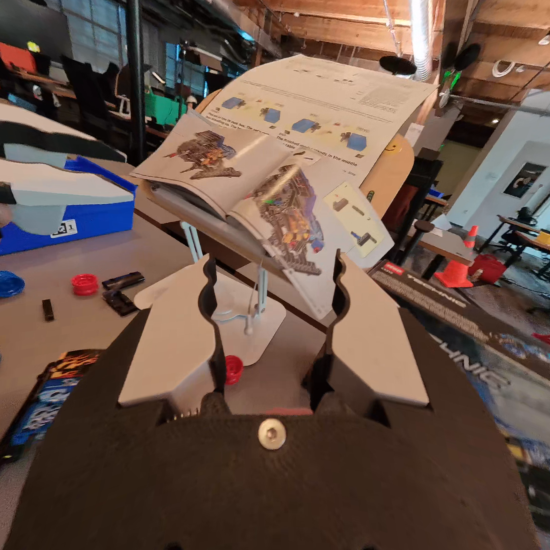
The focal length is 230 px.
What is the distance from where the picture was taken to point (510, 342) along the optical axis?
0.194 m

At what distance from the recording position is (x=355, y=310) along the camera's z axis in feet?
0.289

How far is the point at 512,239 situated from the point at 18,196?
19.051 feet

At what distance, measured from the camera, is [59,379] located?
0.197 metres

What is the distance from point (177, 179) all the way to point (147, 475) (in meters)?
0.276

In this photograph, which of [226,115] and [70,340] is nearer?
[70,340]

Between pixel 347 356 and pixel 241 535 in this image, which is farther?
pixel 347 356

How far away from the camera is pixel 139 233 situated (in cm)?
53.7

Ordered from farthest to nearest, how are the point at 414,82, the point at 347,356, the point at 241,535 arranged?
the point at 414,82 > the point at 347,356 > the point at 241,535

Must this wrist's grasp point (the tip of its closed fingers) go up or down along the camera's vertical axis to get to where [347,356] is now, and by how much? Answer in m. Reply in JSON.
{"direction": "down", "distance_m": 0.040}

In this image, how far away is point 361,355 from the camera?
0.071 m

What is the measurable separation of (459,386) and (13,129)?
27.8 centimetres

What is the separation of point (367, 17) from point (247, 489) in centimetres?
647.8

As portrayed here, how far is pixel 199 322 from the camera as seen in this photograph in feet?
0.268

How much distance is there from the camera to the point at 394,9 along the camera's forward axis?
12.752 ft

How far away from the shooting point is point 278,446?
51 millimetres

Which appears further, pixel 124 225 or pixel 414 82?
pixel 124 225

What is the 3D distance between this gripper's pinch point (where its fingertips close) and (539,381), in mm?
211

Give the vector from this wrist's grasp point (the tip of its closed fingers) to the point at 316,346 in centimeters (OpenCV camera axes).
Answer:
(7.0, 13.7, 24.3)

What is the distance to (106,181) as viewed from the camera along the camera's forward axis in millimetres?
166

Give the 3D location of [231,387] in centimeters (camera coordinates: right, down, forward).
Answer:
(-5.6, 14.4, 29.6)

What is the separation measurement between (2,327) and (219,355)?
37.8 cm

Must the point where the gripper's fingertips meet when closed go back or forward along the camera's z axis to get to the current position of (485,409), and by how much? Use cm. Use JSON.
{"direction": "back", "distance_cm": 9.4}

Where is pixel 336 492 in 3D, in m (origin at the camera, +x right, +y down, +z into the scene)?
(0.011, 0.039, 0.042)

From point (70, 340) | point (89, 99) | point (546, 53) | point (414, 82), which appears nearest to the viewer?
point (70, 340)

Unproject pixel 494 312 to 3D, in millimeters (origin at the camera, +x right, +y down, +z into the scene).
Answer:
(2370, 403, 2488)

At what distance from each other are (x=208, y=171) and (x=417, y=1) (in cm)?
435.3
